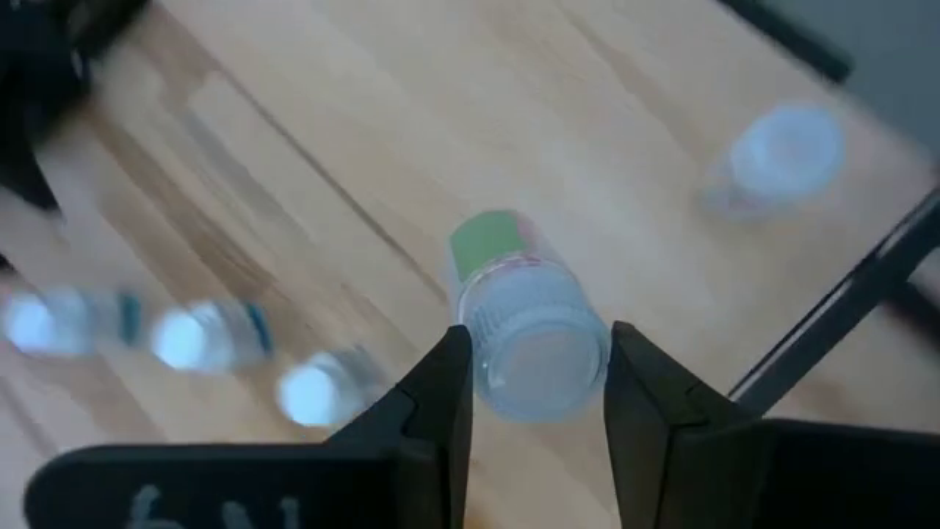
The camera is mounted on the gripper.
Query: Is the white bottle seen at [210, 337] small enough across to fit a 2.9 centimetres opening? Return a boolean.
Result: false
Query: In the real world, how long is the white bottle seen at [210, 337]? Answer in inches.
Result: around 3.4 inches
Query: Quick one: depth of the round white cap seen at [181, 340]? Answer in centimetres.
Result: Looks like 33.3 centimetres.
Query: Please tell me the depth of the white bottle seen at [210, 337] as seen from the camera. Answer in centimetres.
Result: The depth is 33.7 centimetres.
